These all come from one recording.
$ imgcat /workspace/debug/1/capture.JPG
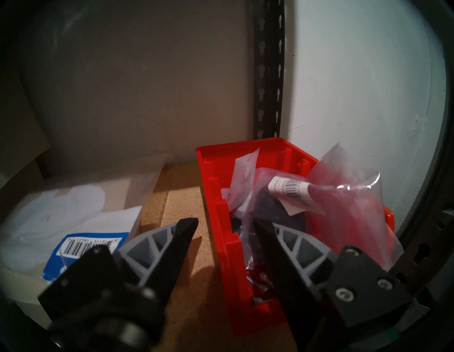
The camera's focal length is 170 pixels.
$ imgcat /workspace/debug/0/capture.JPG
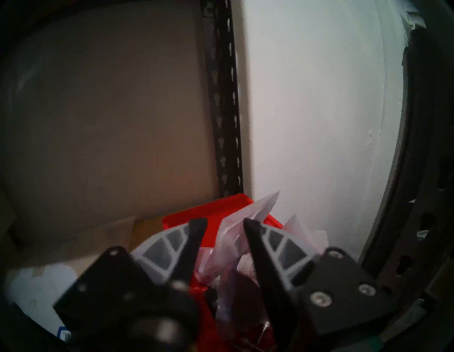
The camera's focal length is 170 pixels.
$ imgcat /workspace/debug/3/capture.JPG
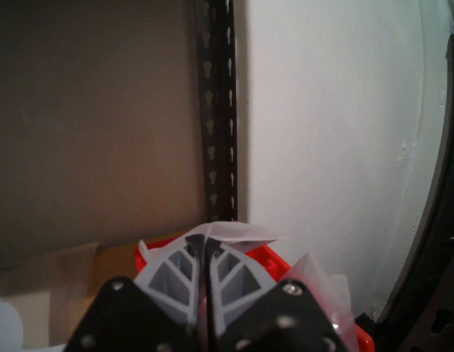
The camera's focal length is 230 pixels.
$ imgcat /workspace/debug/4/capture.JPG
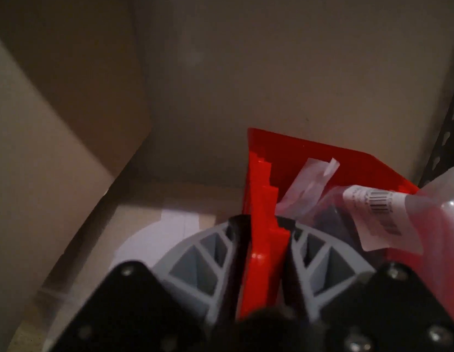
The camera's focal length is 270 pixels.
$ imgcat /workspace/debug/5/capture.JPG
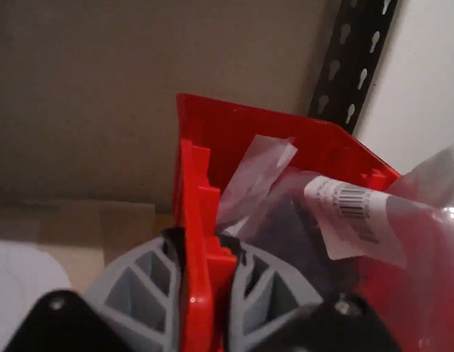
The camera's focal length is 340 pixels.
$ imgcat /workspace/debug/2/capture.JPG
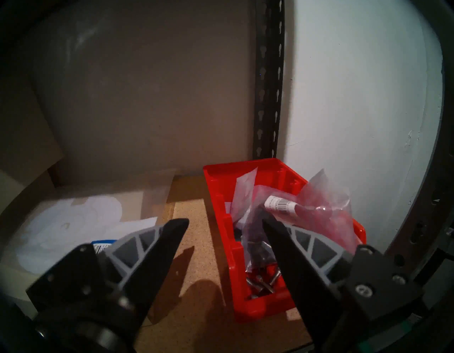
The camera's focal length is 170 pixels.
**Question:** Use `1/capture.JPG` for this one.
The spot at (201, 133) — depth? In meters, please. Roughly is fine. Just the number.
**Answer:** 0.33

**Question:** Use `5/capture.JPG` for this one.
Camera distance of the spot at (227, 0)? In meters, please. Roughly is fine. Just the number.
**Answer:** 0.31

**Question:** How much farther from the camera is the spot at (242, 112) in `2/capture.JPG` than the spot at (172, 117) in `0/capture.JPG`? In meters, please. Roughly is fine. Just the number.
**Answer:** 0.05

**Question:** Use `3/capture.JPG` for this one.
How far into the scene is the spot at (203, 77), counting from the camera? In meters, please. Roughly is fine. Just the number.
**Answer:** 0.29

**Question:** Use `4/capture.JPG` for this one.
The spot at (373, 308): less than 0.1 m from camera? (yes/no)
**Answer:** yes

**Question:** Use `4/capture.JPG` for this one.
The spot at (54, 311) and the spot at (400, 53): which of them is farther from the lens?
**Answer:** spot at (400, 53)

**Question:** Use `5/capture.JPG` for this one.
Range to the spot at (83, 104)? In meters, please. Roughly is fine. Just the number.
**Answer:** 0.32

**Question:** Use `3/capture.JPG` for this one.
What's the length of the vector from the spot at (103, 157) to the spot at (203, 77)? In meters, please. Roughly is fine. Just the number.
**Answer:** 0.17

